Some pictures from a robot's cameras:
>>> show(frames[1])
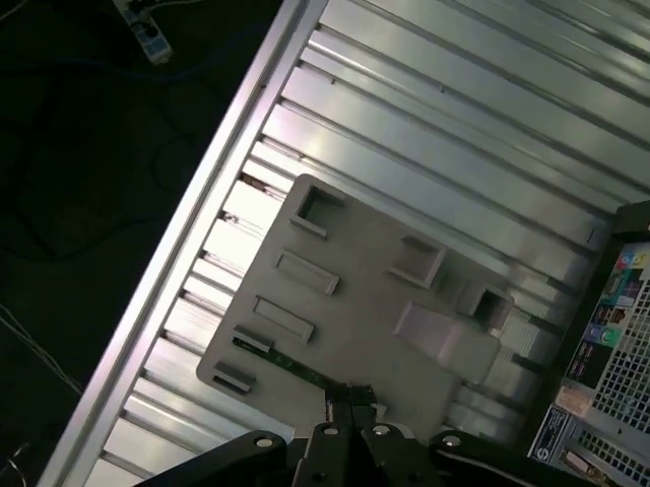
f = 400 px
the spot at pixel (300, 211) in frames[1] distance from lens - 33.2 cm
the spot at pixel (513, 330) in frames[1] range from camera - 37.1 cm
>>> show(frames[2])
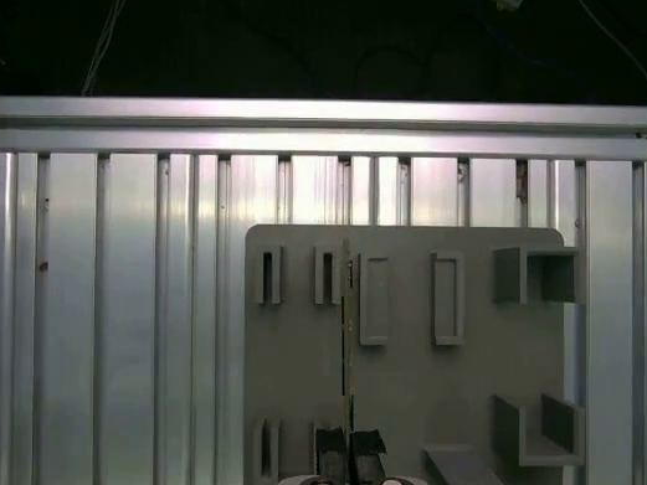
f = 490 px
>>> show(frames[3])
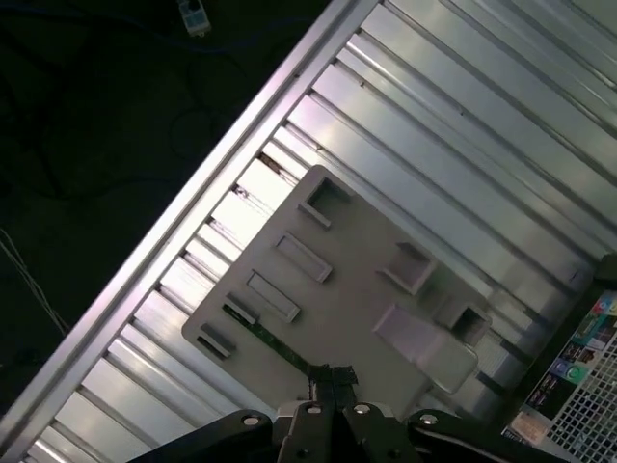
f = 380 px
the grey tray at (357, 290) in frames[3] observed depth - 36.0 cm
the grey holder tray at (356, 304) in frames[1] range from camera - 35.9 cm
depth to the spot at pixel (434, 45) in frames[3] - 38.1 cm
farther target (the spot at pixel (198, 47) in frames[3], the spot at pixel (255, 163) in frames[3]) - the spot at pixel (198, 47) in frames[3]
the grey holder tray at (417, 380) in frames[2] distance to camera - 31.3 cm
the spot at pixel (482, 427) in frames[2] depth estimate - 31.2 cm
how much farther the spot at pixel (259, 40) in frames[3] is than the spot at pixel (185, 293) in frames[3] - 84.2 cm
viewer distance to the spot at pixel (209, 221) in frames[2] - 32.5 cm
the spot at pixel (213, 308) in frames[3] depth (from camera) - 35.5 cm
